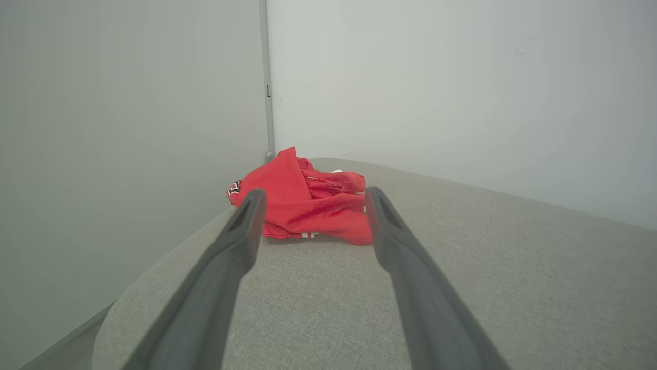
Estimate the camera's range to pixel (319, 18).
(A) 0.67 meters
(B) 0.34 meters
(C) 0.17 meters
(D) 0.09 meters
A

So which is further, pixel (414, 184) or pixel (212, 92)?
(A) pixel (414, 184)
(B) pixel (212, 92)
B

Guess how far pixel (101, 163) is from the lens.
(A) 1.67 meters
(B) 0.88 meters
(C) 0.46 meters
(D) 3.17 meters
C

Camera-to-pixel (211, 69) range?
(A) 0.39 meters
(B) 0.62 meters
B

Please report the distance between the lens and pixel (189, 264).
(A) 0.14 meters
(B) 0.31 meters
B

